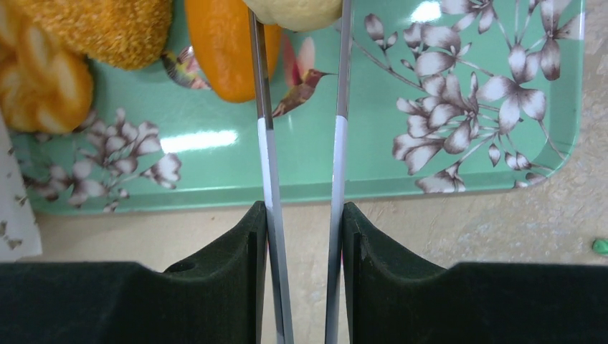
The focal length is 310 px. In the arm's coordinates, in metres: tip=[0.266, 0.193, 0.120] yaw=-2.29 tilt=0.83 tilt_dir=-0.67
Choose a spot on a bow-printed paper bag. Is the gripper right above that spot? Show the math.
Bow-printed paper bag: at (19, 233)
Spot straight below the gripper: (314, 187)
Error right in the image ≈ -0.183 m
Error up in the image ≈ -0.022 m
Image right, in the arm's axes = (cos(yaw), sin(yaw)) = (cos(-2.29), sin(-2.29)) = (-0.659, -0.752)
Image up, in the arm's axes = (-sin(yaw), cos(yaw)) = (0.752, -0.659)
Move = error right × image right + error up × image up = -0.183 × (-0.659, -0.752) + (-0.022) × (0.752, -0.659) = (0.104, 0.152) m
Target = tip + move = (0.266, 0.193) + (0.104, 0.152) = (0.370, 0.345) m
Length of the move = √(0.104² + 0.152²) = 0.184 m
Lined up (within 0.02 m)? 0.184 ≥ 0.02, so no
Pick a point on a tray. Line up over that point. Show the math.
Tray: at (465, 117)
Spot straight below the gripper: (314, 187)
Error right in the image ≈ 0.121 m
Error up in the image ≈ 0.055 m
Image right, in the arm's axes = (cos(yaw), sin(yaw)) = (cos(-2.29), sin(-2.29)) = (-0.659, -0.752)
Image up, in the arm's axes = (-sin(yaw), cos(yaw)) = (0.752, -0.659)
Move = error right × image right + error up × image up = 0.121 × (-0.659, -0.752) + 0.055 × (0.752, -0.659) = (-0.038, -0.127) m
Target = tip + move = (0.266, 0.193) + (-0.038, -0.127) = (0.228, 0.066) m
Length of the move = √((-0.038)² + (-0.127)²) = 0.133 m
Lined up to begin with (within 0.02 m)? 0.133 ≥ 0.02, so no
